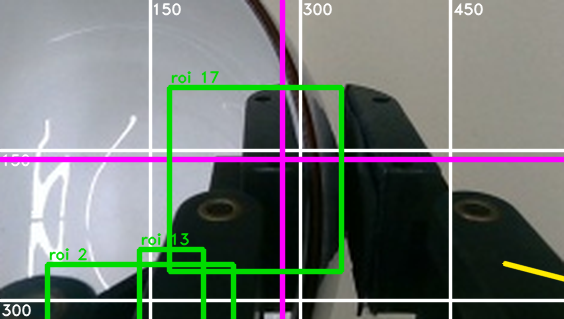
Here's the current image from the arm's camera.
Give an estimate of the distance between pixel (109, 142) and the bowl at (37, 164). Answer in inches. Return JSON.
{"answer_in": 1.0}
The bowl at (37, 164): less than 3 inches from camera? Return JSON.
{"answer": false}
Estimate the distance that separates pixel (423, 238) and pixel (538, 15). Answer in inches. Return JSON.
{"answer_in": 8.0}
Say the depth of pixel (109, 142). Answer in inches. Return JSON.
{"answer_in": 6.4}
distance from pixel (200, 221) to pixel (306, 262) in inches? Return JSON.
{"answer_in": 0.8}
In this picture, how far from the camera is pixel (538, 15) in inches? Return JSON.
{"answer_in": 9.5}
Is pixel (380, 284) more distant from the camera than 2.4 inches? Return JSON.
{"answer": true}
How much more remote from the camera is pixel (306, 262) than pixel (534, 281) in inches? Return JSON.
{"answer_in": 0.9}
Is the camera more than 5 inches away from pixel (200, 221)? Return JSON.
{"answer": false}
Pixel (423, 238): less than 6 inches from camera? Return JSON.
{"answer": true}
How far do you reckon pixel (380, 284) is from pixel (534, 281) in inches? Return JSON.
{"answer_in": 1.1}
